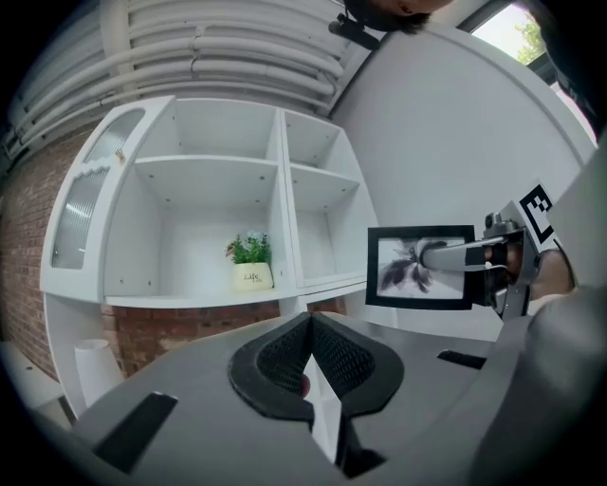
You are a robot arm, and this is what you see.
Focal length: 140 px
The estimated distance from the small potted plant near (252, 267) to the shelf near (209, 162) is 292 millimetres.
The distance of the spot at pixel (397, 291) from the spot at pixel (269, 247) is about 367 millimetres.
Of the pair the small potted plant near (252, 267) and the shelf near (209, 162), the one farther out is the small potted plant.
Compared with the spot at pixel (397, 291), the spot at pixel (382, 131) is farther from the lens by 505 millimetres.
Seen from the camera, the spot at pixel (183, 225) lies further off than the spot at pixel (210, 299) by about 197 millimetres.
